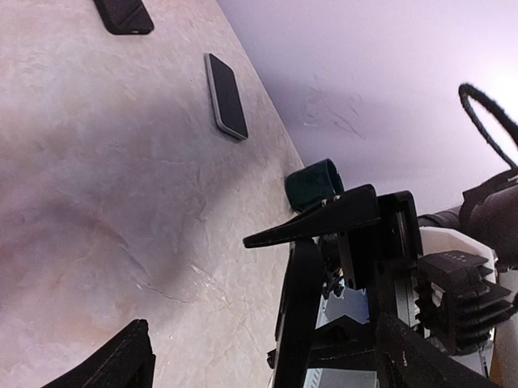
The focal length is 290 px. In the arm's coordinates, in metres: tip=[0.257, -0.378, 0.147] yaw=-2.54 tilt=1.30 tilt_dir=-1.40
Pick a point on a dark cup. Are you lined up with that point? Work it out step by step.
Dark cup: pixel (310, 185)
Where the gripper would land if lowered straight down: (94, 335)
Error right in the picture ≈ 0.290 m
Error up in the picture ≈ 0.281 m
Picture right, in the arm's axes = (cos(yaw), sin(yaw)) = (cos(-2.54), sin(-2.54)) = (-0.824, -0.566)
Picture up, in the arm's axes = (-sin(yaw), cos(yaw)) = (0.566, -0.824)
Move = error right × picture right + error up × picture up = 0.290 × (-0.824, -0.566) + 0.281 × (0.566, -0.824) = (-0.080, -0.396) m
New position = tip + move = (0.257, -0.378) + (-0.080, -0.396) = (0.177, -0.774) m
Length of the move = √((-0.080)² + (-0.396)²) = 0.404 m
Lined up (within 0.02 m)? 0.404 ≥ 0.02, so no
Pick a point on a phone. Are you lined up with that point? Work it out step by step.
Phone: pixel (231, 121)
Where the gripper would land if lowered straight down: (94, 335)
Error right in the picture ≈ 0.113 m
Error up in the picture ≈ 0.304 m
Picture right, in the arm's axes = (cos(yaw), sin(yaw)) = (cos(-2.54), sin(-2.54)) = (-0.824, -0.566)
Picture up, in the arm's axes = (-sin(yaw), cos(yaw)) = (0.566, -0.824)
Move = error right × picture right + error up × picture up = 0.113 × (-0.824, -0.566) + 0.304 × (0.566, -0.824) = (0.079, -0.314) m
New position = tip + move = (0.257, -0.378) + (0.079, -0.314) = (0.336, -0.692) m
Length of the move = √(0.079² + (-0.314)²) = 0.324 m
Lined up (within 0.02 m)? 0.324 ≥ 0.02, so no
